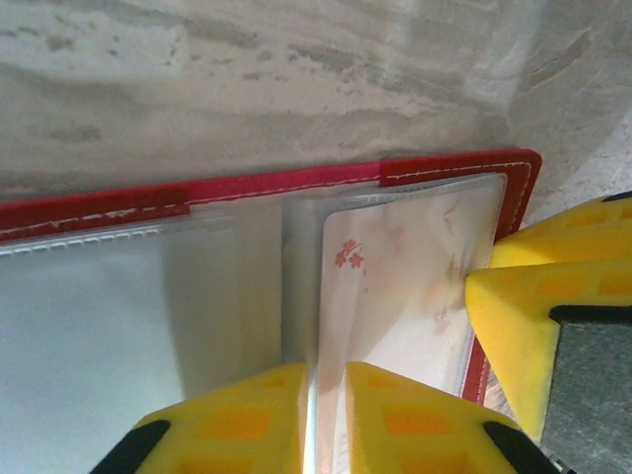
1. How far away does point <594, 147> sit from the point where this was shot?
Point <594, 147> sits about 13 cm away.
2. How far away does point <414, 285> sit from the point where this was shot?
Point <414, 285> sits about 10 cm away.
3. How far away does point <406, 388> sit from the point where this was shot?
Point <406, 388> sits about 7 cm away.
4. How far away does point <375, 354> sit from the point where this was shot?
Point <375, 354> sits about 11 cm away.
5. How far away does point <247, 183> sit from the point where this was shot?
Point <247, 183> sits about 7 cm away.
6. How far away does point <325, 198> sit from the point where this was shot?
Point <325, 198> sits about 8 cm away.
